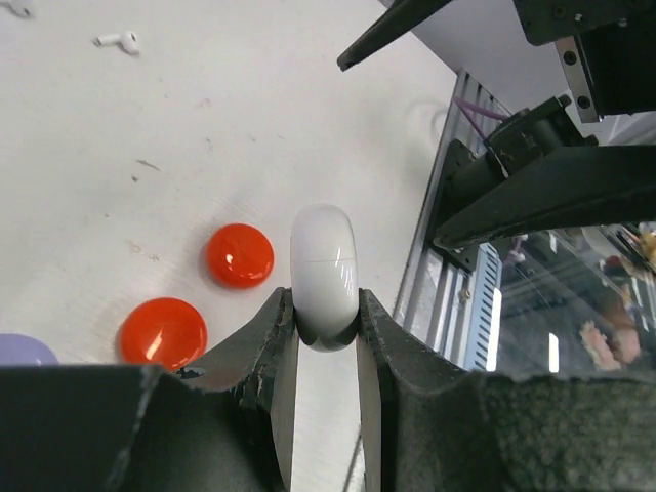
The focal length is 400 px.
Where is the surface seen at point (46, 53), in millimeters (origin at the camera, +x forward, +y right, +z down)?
(283, -201, -140)

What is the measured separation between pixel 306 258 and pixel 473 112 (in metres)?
0.592

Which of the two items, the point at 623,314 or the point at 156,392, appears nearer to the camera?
the point at 156,392

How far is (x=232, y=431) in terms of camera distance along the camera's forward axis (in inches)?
2.07

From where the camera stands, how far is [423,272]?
1.341 ft

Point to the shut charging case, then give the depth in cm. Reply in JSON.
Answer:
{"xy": [324, 251], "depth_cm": 11.7}

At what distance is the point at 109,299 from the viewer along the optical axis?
0.241 metres

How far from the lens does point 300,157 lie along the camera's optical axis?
378 mm

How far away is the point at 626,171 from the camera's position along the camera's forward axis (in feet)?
0.457

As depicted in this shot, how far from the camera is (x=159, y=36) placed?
345 mm

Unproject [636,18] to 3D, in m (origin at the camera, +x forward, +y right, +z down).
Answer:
(0.134, 0.103, -0.078)

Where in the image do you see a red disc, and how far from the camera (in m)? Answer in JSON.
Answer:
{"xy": [240, 255], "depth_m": 0.279}

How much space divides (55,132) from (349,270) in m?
0.251

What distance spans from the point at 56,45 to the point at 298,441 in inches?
13.01

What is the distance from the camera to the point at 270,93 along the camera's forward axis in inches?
15.39

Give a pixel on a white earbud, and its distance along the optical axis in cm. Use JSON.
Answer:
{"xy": [121, 41], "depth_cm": 31.6}

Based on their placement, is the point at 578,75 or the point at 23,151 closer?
the point at 578,75

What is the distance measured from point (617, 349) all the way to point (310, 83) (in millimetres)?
553

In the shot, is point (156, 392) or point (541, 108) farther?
point (541, 108)

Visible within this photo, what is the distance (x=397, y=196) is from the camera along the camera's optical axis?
1.419 ft
